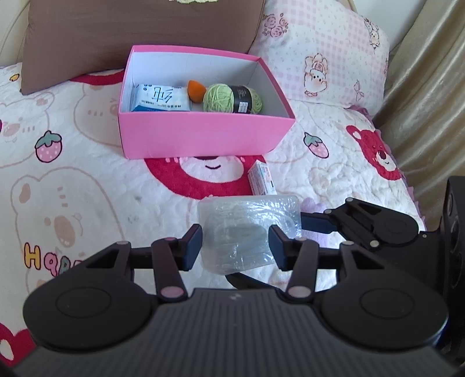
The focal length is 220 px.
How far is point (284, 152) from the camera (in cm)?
45.9
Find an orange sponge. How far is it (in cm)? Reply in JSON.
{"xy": [195, 90], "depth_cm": 42.9}
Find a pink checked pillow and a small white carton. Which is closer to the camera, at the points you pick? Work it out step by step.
Pink checked pillow: at (325, 52), depth ≈ 53.5 cm
Small white carton: at (262, 178), depth ≈ 35.5 cm
Compare the depths: 35.5 < 53.5
Closer to the camera: small white carton
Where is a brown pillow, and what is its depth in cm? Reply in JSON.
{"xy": [131, 32], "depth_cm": 35.9}
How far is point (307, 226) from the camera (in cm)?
19.5
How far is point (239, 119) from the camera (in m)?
0.317
